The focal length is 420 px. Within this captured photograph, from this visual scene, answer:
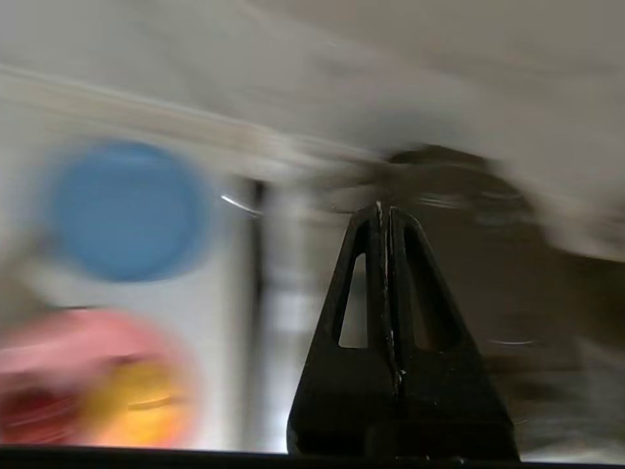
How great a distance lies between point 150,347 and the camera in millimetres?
465

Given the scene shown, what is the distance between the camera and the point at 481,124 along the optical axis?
681 millimetres

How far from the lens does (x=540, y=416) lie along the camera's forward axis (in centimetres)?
40.9

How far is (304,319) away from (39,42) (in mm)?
449

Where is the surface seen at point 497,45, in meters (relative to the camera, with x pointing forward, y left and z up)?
(0.561, -0.250, 0.256)

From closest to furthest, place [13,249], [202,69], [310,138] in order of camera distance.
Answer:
[13,249]
[202,69]
[310,138]

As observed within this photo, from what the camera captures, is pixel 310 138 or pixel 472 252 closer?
pixel 472 252

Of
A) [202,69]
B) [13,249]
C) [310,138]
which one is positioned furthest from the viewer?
[310,138]

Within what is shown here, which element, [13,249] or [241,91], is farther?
[241,91]

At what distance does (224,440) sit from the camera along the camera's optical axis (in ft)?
1.514

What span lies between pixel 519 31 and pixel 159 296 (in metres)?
0.568

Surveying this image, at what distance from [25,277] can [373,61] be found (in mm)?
484

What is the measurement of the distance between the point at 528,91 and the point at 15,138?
0.705 metres

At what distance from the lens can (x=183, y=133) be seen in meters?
0.628

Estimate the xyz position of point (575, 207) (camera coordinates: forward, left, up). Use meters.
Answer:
(0.919, -0.590, 0.061)

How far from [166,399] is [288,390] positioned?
138 mm

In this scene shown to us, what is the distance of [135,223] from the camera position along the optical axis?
21.38 inches

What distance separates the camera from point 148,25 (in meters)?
0.498

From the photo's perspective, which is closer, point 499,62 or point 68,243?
point 68,243

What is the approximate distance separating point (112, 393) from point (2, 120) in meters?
0.367

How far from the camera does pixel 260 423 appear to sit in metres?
0.480

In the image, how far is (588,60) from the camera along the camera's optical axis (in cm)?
59.2

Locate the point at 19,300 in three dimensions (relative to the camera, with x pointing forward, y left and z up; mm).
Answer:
(450, 300, -68)
